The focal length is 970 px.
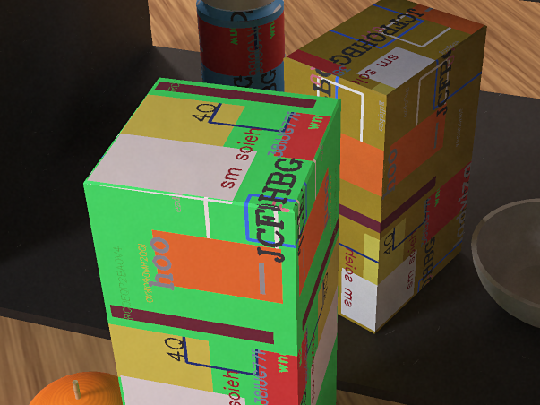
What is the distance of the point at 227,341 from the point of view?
0.33 metres

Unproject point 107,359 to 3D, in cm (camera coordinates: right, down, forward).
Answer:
(-9.0, 8.7, 53.8)

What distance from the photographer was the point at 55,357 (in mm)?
541

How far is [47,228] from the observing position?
622 mm

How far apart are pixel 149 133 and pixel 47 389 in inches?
6.89

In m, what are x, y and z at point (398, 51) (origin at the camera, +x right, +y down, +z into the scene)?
(0.064, -0.075, 0.478)

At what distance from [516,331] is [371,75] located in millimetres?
176

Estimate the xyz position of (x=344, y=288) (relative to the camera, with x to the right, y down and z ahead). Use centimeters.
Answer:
(4.1, 4.7, 53.4)

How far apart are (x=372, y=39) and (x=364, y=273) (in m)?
0.12

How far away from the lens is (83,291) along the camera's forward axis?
57.3 centimetres

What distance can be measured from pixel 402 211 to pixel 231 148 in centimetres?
20.3

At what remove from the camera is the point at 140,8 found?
780 mm

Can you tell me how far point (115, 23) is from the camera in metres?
0.74

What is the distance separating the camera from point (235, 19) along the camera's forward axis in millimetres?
676

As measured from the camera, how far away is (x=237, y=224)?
0.986 feet

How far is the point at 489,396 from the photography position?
0.50m
